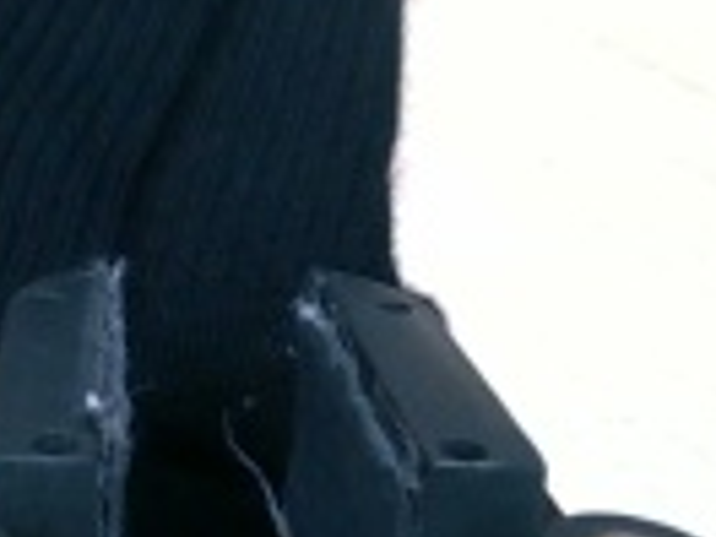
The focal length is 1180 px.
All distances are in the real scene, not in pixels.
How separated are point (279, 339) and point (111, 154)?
31mm

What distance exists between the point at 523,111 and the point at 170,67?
1.78 inches

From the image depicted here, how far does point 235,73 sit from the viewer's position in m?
0.138

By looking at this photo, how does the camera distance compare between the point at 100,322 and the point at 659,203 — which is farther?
the point at 659,203

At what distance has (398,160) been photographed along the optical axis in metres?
0.144

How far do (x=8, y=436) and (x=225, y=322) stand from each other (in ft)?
0.139

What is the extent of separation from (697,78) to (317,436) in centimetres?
9.5

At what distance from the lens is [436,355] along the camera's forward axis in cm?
8.4

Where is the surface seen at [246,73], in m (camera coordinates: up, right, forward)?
(0.023, -0.013, 0.139)

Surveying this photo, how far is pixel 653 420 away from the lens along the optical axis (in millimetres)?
133

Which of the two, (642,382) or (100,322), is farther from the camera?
(642,382)

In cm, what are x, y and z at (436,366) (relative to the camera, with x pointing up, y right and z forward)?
(-0.7, 0.5, 8.3)

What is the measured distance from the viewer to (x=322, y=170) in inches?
5.06

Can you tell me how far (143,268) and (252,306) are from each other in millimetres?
12

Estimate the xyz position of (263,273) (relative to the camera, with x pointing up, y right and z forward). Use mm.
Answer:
(-1, -10, 117)

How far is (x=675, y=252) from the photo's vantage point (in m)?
0.146

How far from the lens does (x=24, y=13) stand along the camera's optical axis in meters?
0.136

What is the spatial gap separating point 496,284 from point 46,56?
0.188 ft

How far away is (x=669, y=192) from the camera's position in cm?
15.1

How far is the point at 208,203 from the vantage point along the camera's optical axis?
0.402ft
